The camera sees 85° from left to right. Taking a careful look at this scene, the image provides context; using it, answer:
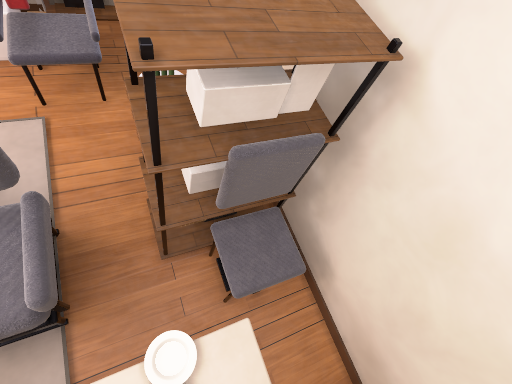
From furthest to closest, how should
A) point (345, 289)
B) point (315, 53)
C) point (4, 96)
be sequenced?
point (4, 96) → point (345, 289) → point (315, 53)

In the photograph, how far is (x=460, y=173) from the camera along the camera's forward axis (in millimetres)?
1049

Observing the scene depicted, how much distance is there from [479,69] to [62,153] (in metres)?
2.70

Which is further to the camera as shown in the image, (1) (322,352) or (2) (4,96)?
(2) (4,96)

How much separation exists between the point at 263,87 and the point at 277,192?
2.258ft

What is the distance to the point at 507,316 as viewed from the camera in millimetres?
1008

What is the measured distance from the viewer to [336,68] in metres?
1.51

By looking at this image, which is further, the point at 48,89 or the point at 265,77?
the point at 48,89

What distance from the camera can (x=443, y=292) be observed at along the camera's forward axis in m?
1.22

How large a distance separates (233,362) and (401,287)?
0.91 metres

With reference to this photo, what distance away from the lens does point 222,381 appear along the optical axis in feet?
3.66

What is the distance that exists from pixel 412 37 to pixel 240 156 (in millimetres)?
830

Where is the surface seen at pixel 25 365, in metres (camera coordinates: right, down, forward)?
(-1.317, 0.991, 1.587)

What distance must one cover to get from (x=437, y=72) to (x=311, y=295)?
1.75 m

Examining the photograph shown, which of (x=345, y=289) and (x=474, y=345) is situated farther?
(x=345, y=289)

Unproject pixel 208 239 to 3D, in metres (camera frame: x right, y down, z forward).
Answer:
(-0.373, 0.373, 2.184)

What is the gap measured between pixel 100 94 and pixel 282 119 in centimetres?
216.4

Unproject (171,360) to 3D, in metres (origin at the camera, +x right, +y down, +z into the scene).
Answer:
(-0.336, 0.669, 1.104)

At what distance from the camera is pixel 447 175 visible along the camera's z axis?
1094 millimetres

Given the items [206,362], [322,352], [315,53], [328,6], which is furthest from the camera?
[322,352]

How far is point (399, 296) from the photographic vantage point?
4.743 ft

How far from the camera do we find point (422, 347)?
138.2 cm

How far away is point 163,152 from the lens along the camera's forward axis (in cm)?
109.8
